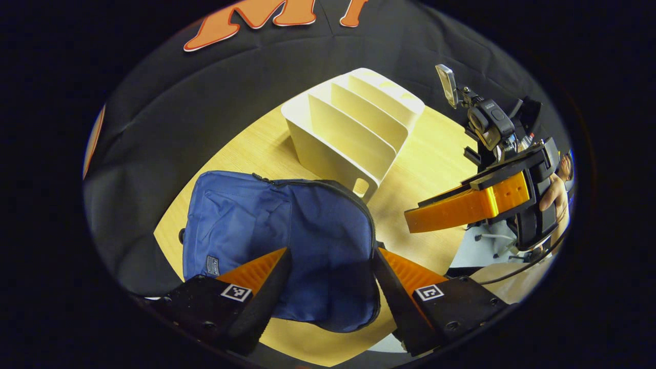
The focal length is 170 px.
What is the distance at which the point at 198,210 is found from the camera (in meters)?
0.279

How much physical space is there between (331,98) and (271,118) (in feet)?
0.828

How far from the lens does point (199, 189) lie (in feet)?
0.954

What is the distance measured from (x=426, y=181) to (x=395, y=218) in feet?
0.536

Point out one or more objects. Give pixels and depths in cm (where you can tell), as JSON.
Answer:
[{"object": "wooden tabletop", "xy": [435, 164], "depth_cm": 43.3}, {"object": "white bookshelf", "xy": [353, 126], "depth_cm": 31.4}, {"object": "blue schoolbag", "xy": [279, 240]}]

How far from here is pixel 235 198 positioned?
0.308 meters

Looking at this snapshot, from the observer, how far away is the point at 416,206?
373mm

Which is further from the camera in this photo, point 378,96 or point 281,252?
point 378,96

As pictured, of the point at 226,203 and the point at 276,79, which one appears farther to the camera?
the point at 276,79

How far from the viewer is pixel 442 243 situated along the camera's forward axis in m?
0.324

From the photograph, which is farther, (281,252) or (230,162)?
(230,162)

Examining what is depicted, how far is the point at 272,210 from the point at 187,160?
1.145 feet

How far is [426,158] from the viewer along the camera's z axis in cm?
44.3

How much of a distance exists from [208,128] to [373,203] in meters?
0.515

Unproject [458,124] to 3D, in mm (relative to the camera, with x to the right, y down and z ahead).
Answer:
(632, -345, 542)

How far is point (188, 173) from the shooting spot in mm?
387

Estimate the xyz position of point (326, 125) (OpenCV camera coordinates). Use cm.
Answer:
(-0.1, -16.8, 36.4)

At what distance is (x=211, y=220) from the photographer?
0.939ft
